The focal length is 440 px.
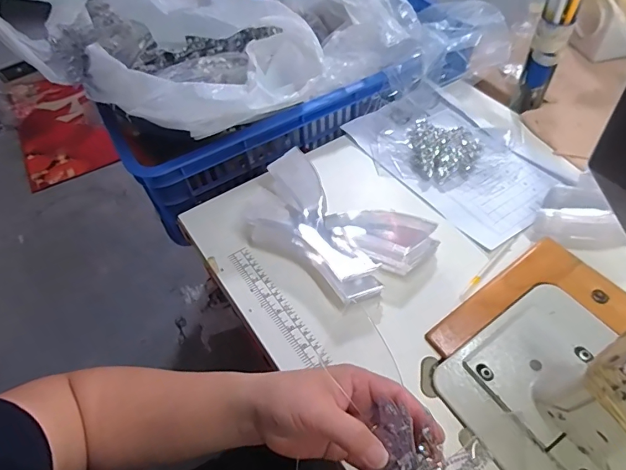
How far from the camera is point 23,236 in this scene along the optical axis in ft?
5.041

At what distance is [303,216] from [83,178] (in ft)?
4.905

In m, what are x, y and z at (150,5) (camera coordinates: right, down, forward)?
(-0.209, -0.296, 0.569)

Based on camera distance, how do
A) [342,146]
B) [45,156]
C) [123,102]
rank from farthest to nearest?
[45,156]
[342,146]
[123,102]

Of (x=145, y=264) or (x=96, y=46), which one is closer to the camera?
(x=96, y=46)

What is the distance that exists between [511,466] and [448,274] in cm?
20.4

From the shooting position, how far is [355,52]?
2.196 ft

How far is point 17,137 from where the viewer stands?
1.831 m

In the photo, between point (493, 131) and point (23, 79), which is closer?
point (493, 131)

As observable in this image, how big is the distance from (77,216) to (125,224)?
196 mm

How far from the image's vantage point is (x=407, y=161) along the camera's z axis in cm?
62.5

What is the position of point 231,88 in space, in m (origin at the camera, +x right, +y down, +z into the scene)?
(-0.097, -0.173, 0.521)

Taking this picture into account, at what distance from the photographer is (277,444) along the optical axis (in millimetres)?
330

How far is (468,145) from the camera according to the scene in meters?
0.620

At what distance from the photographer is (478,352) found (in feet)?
1.451

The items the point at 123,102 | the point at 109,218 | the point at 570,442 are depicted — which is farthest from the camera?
the point at 109,218

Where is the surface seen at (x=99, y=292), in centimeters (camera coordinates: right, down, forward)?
(-67.5, 18.3, 139.7)

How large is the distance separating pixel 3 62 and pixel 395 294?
7.810 feet

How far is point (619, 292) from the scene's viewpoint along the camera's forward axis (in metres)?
0.462

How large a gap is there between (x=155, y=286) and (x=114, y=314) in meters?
0.149

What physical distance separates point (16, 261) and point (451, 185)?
4.873 ft

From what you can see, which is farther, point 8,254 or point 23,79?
point 23,79

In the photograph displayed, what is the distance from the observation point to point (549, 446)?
390 millimetres
